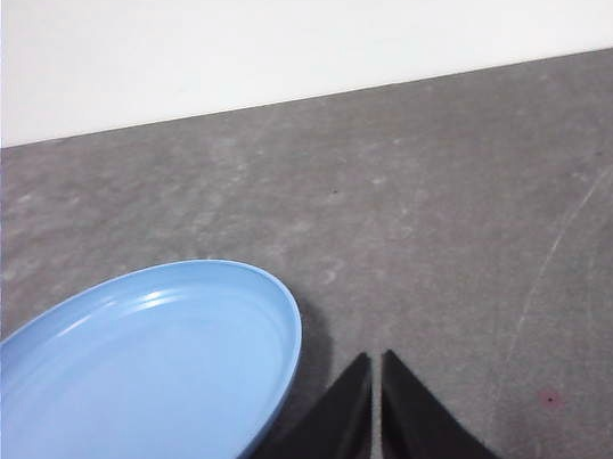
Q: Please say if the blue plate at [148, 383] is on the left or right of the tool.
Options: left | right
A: left
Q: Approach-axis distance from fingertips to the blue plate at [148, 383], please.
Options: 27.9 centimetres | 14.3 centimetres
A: 14.3 centimetres
